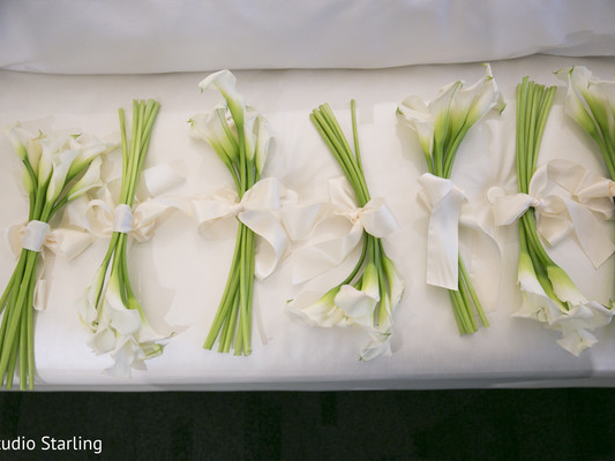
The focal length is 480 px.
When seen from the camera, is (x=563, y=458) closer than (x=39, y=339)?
No

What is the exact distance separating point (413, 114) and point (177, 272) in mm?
468

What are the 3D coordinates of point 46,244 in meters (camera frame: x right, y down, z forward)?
(-0.43, 0.02, 0.80)

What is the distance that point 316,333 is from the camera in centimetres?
76

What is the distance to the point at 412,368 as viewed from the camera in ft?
2.45

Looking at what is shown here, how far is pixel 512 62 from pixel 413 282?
18.4 inches

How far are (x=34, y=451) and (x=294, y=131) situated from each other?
0.97 meters

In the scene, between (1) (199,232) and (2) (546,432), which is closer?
(1) (199,232)

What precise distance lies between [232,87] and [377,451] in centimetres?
85

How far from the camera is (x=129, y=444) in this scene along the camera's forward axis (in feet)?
3.73

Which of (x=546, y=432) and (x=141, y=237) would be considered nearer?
(x=141, y=237)

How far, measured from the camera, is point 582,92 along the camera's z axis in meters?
0.78

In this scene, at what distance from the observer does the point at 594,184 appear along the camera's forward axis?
764 mm

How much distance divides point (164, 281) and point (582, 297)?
2.08ft

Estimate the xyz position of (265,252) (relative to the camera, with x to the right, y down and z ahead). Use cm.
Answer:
(-7, 4, 79)

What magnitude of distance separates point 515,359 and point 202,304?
496 millimetres

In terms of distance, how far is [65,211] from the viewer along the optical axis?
0.84 metres

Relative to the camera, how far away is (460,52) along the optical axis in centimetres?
87

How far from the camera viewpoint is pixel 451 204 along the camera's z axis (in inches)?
29.9

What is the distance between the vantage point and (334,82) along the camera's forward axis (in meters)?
0.90

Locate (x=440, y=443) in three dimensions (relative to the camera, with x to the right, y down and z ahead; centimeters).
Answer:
(30, 49, 110)
